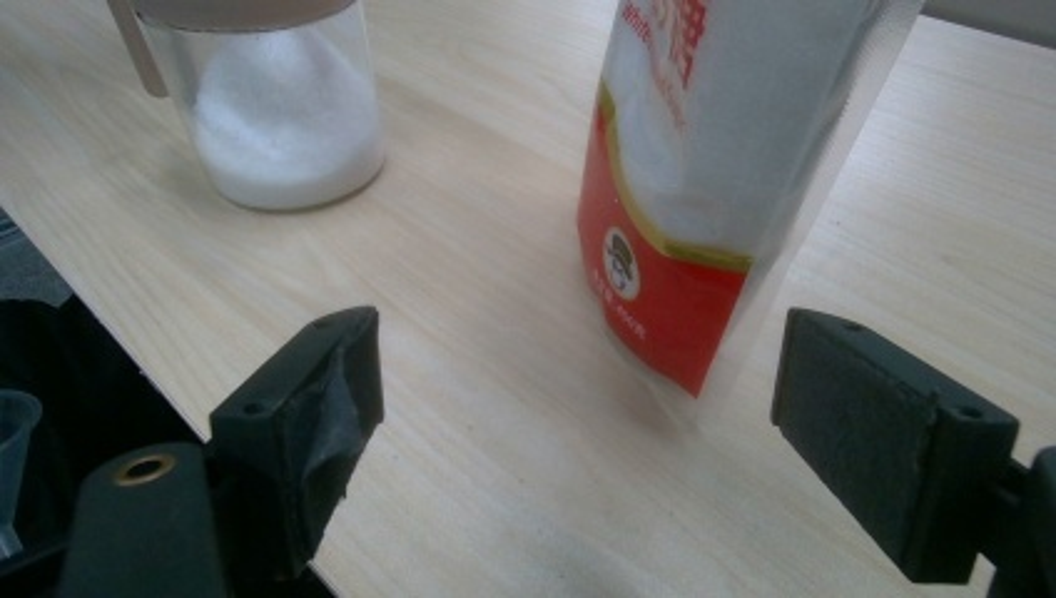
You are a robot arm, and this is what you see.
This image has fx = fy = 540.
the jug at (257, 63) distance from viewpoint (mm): 187
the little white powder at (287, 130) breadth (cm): 7.1
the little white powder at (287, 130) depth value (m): 0.208
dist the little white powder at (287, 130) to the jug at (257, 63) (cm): 2.7
